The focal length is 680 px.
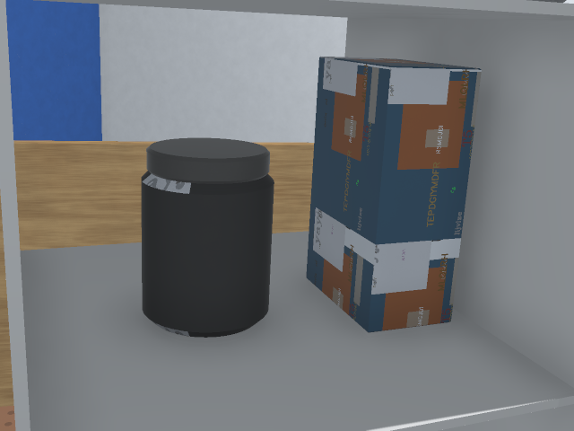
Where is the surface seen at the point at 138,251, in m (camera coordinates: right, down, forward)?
(-0.123, 0.030, 0.566)

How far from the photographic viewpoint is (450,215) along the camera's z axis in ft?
1.423

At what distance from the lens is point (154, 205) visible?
40.0cm

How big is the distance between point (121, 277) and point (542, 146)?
12.00 inches

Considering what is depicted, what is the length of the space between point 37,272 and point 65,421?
0.688 ft

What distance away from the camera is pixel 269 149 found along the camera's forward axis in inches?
34.72

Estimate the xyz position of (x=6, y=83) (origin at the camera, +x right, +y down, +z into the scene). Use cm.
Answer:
(-9.3, -4.4, 22.7)

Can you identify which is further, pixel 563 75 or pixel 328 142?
pixel 328 142

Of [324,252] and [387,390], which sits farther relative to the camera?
[324,252]

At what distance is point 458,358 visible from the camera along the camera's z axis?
407mm

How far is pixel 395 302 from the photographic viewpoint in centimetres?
43.6

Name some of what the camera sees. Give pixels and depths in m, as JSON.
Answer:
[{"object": "jar", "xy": [206, 235], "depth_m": 0.394}, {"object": "box", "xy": [390, 187], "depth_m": 0.412}]

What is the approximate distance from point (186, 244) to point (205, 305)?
39 millimetres

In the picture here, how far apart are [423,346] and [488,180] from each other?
0.372ft

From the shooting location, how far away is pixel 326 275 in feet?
1.606

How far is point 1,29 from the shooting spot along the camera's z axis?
0.729ft

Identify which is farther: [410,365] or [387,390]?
[410,365]

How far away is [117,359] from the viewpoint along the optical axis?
0.385 meters
